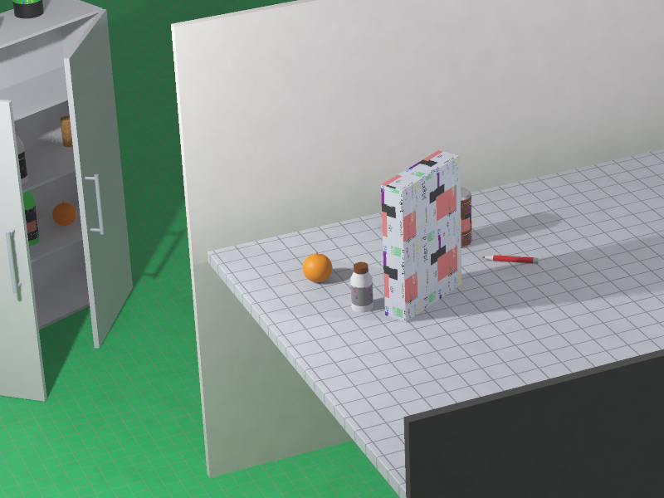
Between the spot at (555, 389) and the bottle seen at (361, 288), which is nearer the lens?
spot at (555, 389)
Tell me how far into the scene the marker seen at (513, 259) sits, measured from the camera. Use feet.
15.0
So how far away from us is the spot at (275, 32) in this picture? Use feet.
15.1
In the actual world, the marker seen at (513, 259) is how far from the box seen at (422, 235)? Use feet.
1.1
